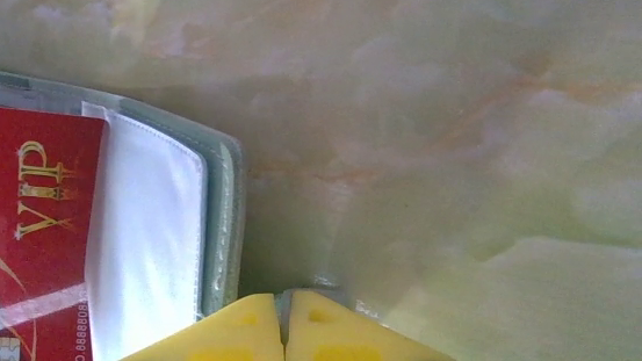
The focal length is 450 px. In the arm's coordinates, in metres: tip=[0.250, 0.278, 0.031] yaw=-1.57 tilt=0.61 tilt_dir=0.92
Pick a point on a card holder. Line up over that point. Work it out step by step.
Card holder: pixel (219, 210)
Where the gripper would land: (321, 284)
Offset right in the picture: about -0.020 m
Offset up in the picture: about 0.019 m
Picture right, in the arm's axes = (cos(yaw), sin(yaw)) = (cos(-1.57), sin(-1.57)) = (0.001, -1.000)
Picture up, in the arm's axes = (-sin(yaw), cos(yaw)) = (1.000, 0.001)
Move = offset right * picture right + offset up * picture up = -0.020 * (0.001, -1.000) + 0.019 * (1.000, 0.001) = (0.019, 0.020) m
Goal = tip + move = (0.250, 0.278) + (0.019, 0.020) = (0.269, 0.298) m
Length of the move = sqrt(0.019^2 + 0.020^2) = 0.028 m
Lined up before moving (within 0.02 m)? 0.028 >= 0.02, so no
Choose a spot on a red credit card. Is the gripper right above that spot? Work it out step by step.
Red credit card: pixel (5, 244)
Where the gripper would land: (321, 284)
Offset right in the picture: about -0.087 m
Offset up in the picture: about 0.006 m
Picture right, in the arm's axes = (cos(yaw), sin(yaw)) = (cos(-1.57), sin(-1.57)) = (0.001, -1.000)
Picture up, in the arm's axes = (-sin(yaw), cos(yaw)) = (1.000, 0.001)
Move = offset right * picture right + offset up * picture up = -0.087 * (0.001, -1.000) + 0.006 * (1.000, 0.001) = (0.006, 0.087) m
Goal = tip + move = (0.250, 0.278) + (0.006, 0.087) = (0.256, 0.365) m
Length of the move = sqrt(0.006^2 + 0.087^2) = 0.087 m
Lined up (within 0.02 m)? 0.087 >= 0.02, so no
